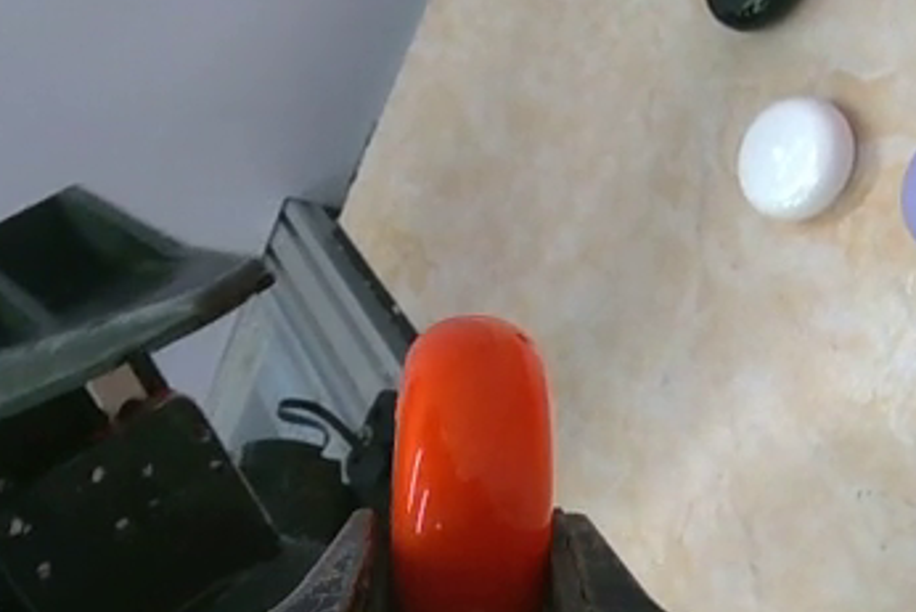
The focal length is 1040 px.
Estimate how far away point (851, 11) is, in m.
0.411
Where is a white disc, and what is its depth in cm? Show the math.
Position in the image: (795, 149)
Edges: (796, 99), (796, 218)
Apparent size = 218 − 99 = 119 px
Actual size ≈ 4.6 cm
Distance = focal length × actual size ÷ apparent size = 1040 × 4.6 ÷ 119 = 40.2 cm
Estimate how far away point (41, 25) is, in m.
0.618
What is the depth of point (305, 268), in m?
0.749
